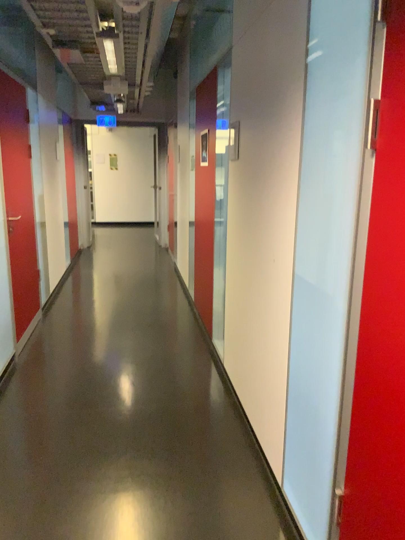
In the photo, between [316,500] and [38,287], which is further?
[38,287]

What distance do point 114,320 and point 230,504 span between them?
97.5 inches

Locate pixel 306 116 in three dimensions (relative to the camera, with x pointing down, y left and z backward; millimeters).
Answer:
(-541, -381, -1646)

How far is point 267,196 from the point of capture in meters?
2.06

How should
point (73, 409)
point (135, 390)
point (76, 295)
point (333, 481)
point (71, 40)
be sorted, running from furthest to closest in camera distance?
point (76, 295) > point (71, 40) > point (135, 390) > point (73, 409) > point (333, 481)

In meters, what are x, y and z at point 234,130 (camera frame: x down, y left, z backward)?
(-0.80, -0.19, -2.69)

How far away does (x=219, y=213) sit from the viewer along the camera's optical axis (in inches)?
140

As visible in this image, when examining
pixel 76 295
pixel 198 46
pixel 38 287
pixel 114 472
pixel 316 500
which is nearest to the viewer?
pixel 316 500

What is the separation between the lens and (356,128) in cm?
124

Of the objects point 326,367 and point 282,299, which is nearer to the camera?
point 326,367

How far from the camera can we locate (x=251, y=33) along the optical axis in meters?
2.28

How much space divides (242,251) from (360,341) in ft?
4.65

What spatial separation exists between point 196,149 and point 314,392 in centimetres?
267

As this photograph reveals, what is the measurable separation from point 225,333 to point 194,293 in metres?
1.03

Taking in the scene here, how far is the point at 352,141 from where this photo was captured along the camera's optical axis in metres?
1.27

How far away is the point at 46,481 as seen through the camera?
2074mm

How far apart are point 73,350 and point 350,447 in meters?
2.60

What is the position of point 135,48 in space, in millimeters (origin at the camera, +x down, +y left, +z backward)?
(-1710, 529, -3576)

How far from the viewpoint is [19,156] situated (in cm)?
338

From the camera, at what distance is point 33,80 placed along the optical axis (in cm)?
433

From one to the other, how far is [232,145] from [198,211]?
1165 millimetres

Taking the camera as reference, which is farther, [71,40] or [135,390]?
[71,40]

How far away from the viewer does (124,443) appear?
2.37 m
